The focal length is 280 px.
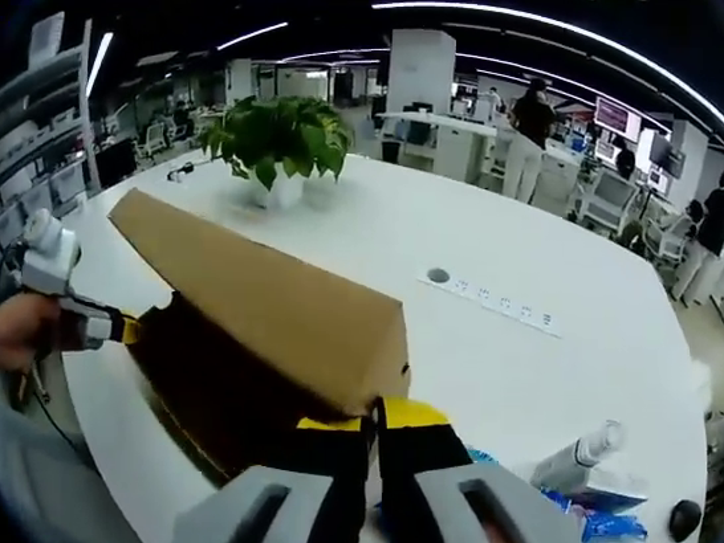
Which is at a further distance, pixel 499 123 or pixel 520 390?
pixel 499 123

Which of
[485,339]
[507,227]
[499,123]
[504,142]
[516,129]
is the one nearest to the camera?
[485,339]

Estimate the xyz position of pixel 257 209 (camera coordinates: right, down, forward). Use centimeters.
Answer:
(-27.2, -16.1, 68.2)

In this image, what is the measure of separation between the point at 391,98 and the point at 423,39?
1.48m

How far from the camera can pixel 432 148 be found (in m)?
4.14

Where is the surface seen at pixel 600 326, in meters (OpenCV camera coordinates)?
(0.451, 0.103, 0.381)

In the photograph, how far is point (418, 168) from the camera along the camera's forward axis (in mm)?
3724

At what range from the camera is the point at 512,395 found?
0.29 meters

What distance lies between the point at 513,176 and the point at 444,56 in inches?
144.56

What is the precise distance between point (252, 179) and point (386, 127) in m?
4.28

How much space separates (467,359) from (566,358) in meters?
0.18

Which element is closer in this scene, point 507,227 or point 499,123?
point 507,227

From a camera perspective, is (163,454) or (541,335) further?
(541,335)

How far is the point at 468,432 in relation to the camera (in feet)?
0.85

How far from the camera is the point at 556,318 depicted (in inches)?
15.78

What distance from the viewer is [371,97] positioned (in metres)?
5.33

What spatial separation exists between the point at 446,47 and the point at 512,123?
136.43 inches

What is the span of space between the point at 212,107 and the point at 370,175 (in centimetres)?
626.5

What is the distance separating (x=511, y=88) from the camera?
4.43 metres

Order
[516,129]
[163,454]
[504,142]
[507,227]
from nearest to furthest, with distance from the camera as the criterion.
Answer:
[163,454]
[507,227]
[516,129]
[504,142]

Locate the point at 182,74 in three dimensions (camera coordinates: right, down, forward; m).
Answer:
(-3.984, -4.313, 4.007)

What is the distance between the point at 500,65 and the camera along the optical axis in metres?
4.21

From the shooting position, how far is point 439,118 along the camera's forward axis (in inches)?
120.31
